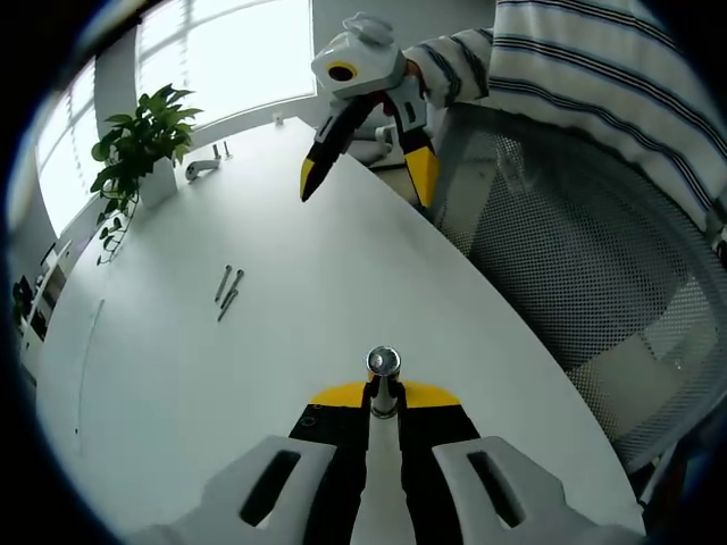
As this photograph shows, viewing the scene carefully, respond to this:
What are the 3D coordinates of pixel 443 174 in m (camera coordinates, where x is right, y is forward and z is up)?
(0.085, 0.291, 0.137)

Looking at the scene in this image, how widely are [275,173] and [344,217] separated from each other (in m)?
0.28

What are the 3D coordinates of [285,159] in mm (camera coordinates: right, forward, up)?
(-242, 532, 304)

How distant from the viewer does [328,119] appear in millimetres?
216

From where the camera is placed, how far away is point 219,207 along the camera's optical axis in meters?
0.36

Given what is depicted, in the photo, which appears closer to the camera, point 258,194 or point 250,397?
point 250,397

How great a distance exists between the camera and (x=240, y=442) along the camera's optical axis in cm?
11.6

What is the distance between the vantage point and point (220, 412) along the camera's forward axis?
12.9 centimetres

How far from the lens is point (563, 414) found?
11.8 cm

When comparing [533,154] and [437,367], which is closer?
[437,367]

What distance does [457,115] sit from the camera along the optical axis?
0.809 ft

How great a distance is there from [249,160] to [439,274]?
0.67 m

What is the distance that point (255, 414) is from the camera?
0.13 m

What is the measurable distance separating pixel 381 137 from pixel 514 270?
1.49m

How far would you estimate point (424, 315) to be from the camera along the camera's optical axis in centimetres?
19.2

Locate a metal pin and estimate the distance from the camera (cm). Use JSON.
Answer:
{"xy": [383, 365], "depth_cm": 9.2}

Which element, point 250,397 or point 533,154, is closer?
point 250,397

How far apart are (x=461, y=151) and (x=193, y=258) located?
388 mm
